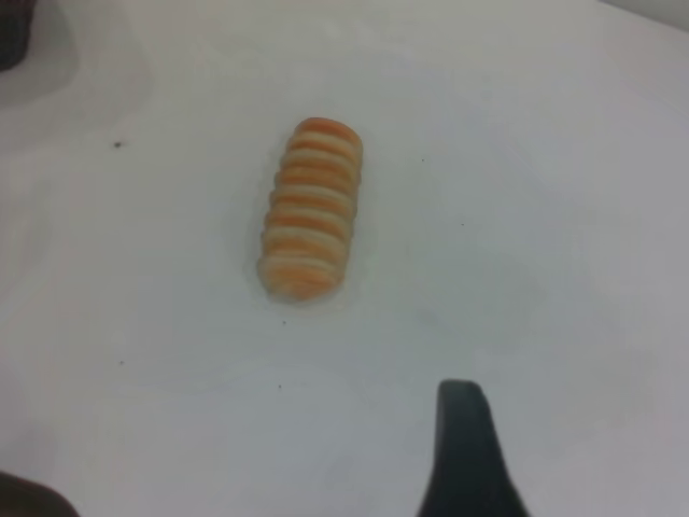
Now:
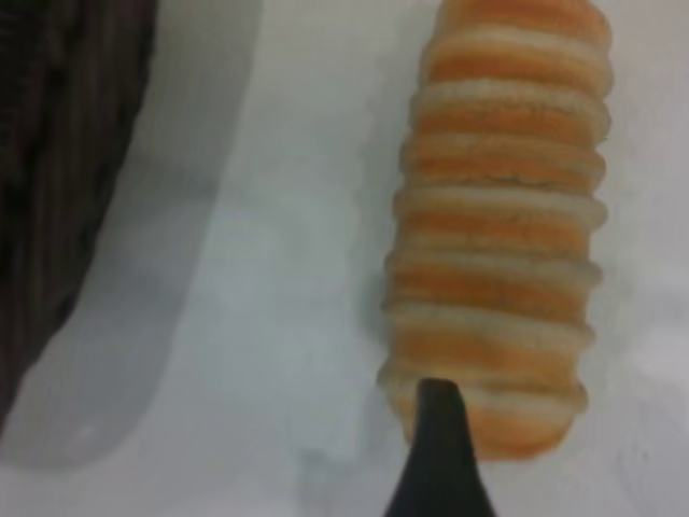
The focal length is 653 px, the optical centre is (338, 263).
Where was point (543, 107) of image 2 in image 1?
[331, 162]
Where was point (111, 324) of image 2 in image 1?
[132, 243]
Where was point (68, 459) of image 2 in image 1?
[102, 298]
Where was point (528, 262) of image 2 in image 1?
[321, 214]
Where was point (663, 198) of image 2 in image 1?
[388, 216]
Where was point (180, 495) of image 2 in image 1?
[156, 318]
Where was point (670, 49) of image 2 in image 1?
[394, 160]
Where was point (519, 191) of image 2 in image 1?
[319, 189]
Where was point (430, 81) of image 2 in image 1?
[288, 150]
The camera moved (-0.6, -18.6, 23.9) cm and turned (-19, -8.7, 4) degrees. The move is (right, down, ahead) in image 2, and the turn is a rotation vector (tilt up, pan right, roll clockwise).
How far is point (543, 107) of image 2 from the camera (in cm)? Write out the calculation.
Same point in image 1: (331, 162)
Lens distortion: small
Corrected for the turn = (331, 162) rotated by (19, 8.7, -4) degrees = (420, -87)
Parallax in y = -87 - 107 = -194 px
Pixels from centre = -87 - 263 = -350 px
Depth = (focal length * move down - pixels from centre * move ahead) / parallax = (653 * (-18.6) - (-350) * 23.9) / (-194) = (-12145.8 - (-8365)) / (-194) = -3780.8 / (-194) = 19.5 cm
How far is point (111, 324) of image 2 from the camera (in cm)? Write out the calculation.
Same point in image 1: (132, 243)
Lens distortion: small
Corrected for the turn = (132, 243) rotated by (19, 8.7, -4) degrees = (219, 32)
Parallax in y = 32 - 324 = -292 px
Pixels from centre = 32 - 263 = -231 px
Depth = (focal length * move down - pixels from centre * move ahead) / parallax = (653 * (-18.6) - (-231) * 23.9) / (-292) = (-12145.8 - (-5520.9)) / (-292) = -6624.9 / (-292) = 22.7 cm
